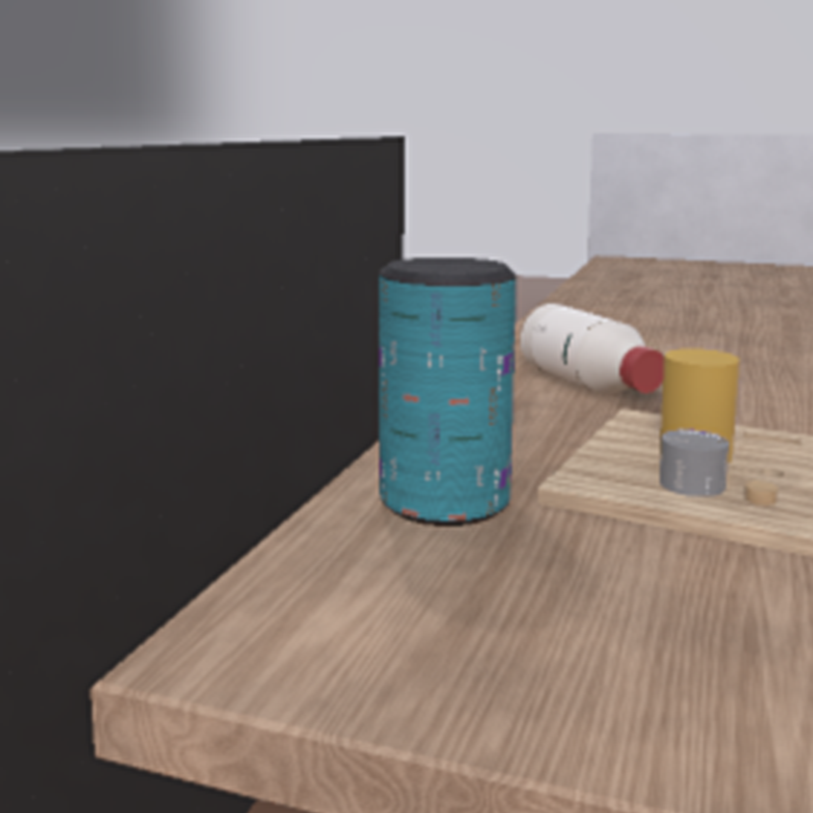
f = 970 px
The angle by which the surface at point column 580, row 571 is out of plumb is 90 deg.
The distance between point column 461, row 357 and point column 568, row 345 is 26.5 cm.
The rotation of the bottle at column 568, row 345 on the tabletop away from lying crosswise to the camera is 64 deg.
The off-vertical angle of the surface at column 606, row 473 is 90 deg.
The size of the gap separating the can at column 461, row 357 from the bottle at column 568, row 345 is 17.6 cm.
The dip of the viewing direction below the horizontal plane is 17 deg.
